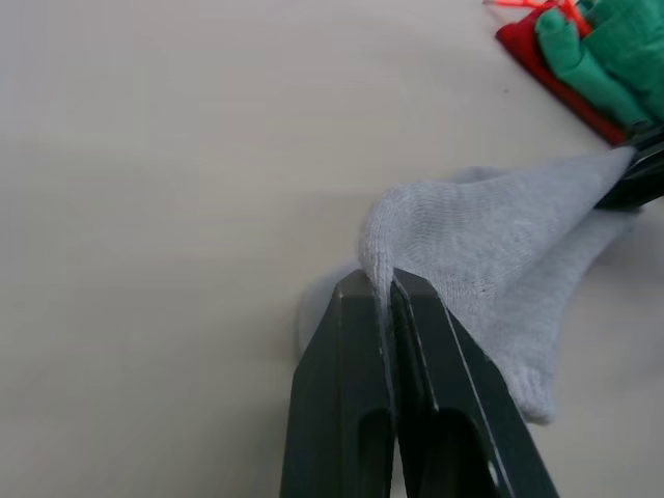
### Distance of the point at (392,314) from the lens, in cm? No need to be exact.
7 centimetres

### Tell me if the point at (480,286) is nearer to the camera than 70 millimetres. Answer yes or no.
no

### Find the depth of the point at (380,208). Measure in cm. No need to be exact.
11 centimetres

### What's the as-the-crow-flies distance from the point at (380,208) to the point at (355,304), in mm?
40 millimetres

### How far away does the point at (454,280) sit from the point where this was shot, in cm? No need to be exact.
12 centimetres

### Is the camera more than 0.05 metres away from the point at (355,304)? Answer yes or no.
yes

